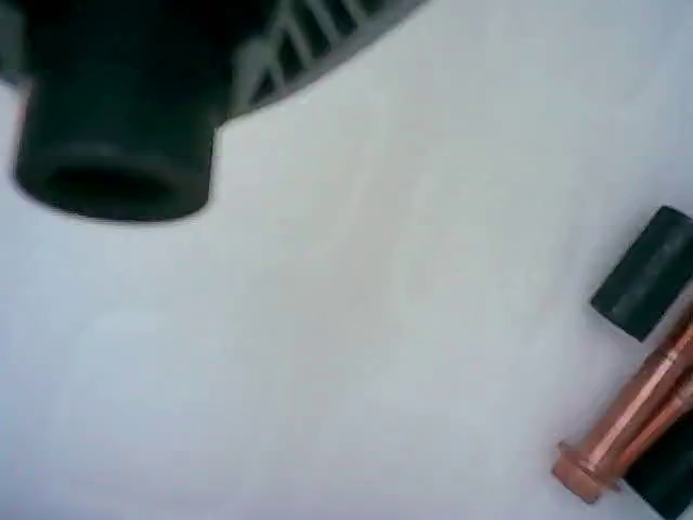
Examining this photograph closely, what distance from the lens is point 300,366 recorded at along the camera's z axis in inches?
10.58

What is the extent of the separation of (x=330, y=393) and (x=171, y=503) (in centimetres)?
9.8

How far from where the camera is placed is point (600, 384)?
259 millimetres

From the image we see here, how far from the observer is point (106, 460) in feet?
0.853

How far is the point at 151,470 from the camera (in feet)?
0.847

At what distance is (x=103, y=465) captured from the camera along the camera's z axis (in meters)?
0.260

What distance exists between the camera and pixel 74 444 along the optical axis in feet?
0.863

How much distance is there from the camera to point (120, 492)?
0.840 ft

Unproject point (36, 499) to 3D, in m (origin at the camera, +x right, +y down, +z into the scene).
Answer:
(-0.170, 0.127, 0.257)

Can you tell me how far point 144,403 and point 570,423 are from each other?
22.7 cm

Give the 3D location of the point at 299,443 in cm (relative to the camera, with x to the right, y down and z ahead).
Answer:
(-3.1, 9.7, 25.9)

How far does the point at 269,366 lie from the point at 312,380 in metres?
0.025

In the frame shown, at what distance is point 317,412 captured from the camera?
0.263m

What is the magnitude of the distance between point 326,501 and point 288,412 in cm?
4.8
